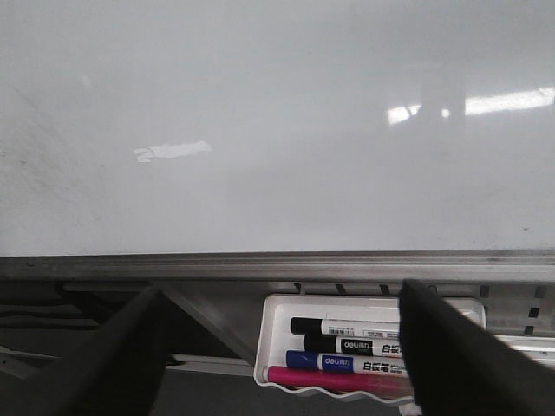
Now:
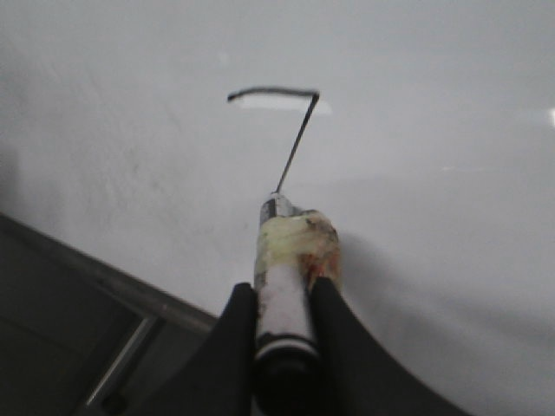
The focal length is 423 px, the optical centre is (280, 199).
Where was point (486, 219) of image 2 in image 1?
[237, 98]
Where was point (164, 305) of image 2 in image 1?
[53, 263]
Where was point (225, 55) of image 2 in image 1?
[55, 43]
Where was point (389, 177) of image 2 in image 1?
[181, 92]
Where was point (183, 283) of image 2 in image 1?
[65, 237]
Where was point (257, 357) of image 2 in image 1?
on the gripper
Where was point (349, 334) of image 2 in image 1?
on the gripper
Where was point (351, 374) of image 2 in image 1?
on the gripper
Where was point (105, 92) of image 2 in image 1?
out of view
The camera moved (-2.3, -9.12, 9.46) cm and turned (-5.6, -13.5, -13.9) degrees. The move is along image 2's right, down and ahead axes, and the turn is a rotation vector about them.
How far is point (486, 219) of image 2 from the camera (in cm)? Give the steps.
In image 1: (237, 98)
Lens distortion: small
Without the rotation = (237, 98) rotated by (5.6, 13.5, 13.9) degrees = (368, 57)
Disparity in y = 57 - 219 = -162 px
Pixels from centre = 57 - 199 = -142 px
Depth = (focal length * move down - pixels from centre * move ahead) / disparity = (423 * (-9.12) - (-142) * 9.46) / (-162) = (-3857.76 - (-1343.32)) / (-162) = -2514.44 / (-162) = 15.5 cm
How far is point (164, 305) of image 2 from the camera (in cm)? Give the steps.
In image 1: (53, 263)
Lens distortion: small
Without the rotation = (53, 263) rotated by (5.6, 13.5, 13.9) degrees = (166, 178)
Disparity in y = 178 - 305 = -127 px
Pixels from centre = 178 - 199 = -21 px
Depth = (focal length * move down - pixels from centre * move ahead) / disparity = (423 * (-9.12) - (-21) * 9.46) / (-127) = (-3857.76 - (-198.66)) / (-127) = -3659.1 / (-127) = 28.8 cm
